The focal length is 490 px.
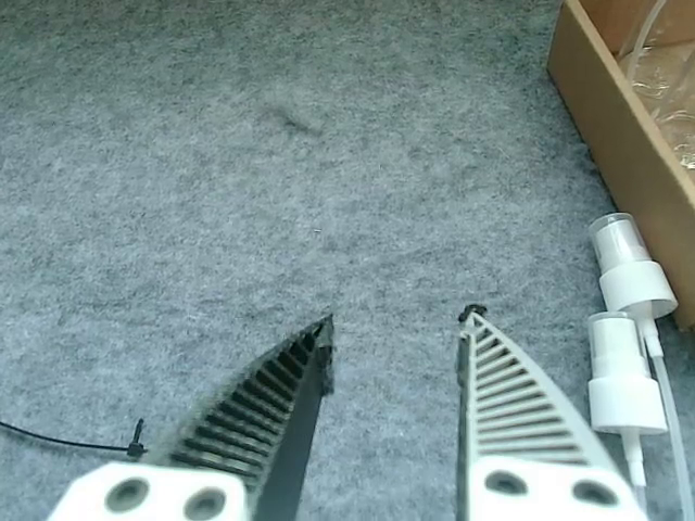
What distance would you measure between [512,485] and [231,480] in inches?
1.67

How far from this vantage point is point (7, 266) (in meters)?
0.23

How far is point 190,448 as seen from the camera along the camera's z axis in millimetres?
85

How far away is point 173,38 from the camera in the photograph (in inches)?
11.62

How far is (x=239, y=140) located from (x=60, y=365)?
0.13 m

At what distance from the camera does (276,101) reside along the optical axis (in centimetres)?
26.5

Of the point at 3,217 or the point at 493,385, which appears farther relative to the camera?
the point at 3,217

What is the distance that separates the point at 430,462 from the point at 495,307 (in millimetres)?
67

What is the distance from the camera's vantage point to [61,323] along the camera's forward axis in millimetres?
217

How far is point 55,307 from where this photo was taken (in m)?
0.22

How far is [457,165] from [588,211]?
6.1 centimetres

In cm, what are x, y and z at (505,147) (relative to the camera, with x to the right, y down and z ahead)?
(7.7, -5.5, 23.8)

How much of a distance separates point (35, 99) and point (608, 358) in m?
0.32

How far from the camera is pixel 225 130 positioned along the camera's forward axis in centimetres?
25.9

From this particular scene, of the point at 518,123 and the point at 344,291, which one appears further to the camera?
the point at 518,123

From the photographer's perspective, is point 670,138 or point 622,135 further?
point 670,138

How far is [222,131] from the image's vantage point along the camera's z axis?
25.9cm

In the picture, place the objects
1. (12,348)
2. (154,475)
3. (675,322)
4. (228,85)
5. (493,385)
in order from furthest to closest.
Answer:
(228,85)
(12,348)
(675,322)
(493,385)
(154,475)

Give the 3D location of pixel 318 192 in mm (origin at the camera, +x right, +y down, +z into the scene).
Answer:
(-14, -33, 236)

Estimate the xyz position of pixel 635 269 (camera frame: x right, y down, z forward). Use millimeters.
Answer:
(109, 4, 185)

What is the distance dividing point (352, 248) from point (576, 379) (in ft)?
0.34

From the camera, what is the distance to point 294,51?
0.28 meters

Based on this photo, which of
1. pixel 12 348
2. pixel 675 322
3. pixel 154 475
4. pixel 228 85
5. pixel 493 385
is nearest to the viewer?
pixel 154 475
